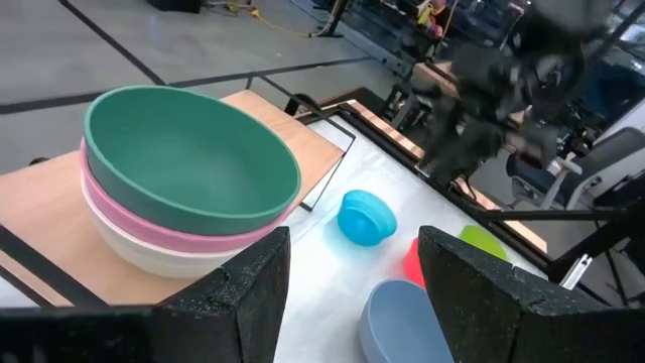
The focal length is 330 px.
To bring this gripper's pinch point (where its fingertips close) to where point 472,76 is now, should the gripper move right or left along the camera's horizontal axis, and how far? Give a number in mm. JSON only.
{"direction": "right", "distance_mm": 142}

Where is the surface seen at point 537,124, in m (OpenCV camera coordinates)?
(0.217, -0.061, 0.331)

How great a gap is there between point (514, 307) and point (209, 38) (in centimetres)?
314.1

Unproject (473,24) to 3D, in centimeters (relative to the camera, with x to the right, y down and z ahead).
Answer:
(158.6, -171.9, 347.9)

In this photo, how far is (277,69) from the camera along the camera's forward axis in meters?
2.861

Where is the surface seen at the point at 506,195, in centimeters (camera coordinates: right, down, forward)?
(135.1, 7.9, 242.5)

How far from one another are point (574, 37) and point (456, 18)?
381.8 cm

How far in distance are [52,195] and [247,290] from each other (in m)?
0.292

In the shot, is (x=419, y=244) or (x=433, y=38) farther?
(x=433, y=38)

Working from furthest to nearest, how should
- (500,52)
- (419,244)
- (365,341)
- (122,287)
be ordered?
(365,341), (500,52), (122,287), (419,244)

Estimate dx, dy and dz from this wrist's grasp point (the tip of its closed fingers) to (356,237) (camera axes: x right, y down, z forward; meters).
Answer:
(0.047, 0.079, 0.500)

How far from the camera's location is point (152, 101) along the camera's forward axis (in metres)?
0.244

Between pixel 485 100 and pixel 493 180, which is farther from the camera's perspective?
pixel 493 180

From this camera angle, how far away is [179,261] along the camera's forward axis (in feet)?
0.704

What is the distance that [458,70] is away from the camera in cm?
34.5

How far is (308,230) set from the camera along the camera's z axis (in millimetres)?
583

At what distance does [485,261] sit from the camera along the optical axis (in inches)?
3.05

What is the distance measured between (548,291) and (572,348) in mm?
16

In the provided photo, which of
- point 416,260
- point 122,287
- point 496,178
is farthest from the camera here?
point 496,178

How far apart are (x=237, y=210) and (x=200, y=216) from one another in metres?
0.087

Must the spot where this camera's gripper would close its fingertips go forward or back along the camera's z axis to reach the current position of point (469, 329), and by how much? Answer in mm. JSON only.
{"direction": "back", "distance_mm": 33}

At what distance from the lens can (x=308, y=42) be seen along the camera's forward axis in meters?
3.722

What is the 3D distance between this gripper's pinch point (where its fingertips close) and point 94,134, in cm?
18.4

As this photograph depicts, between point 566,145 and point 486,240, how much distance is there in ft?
5.126

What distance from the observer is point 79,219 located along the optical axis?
261mm

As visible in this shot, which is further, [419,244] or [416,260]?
[416,260]

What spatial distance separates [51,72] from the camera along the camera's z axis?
172.7 centimetres
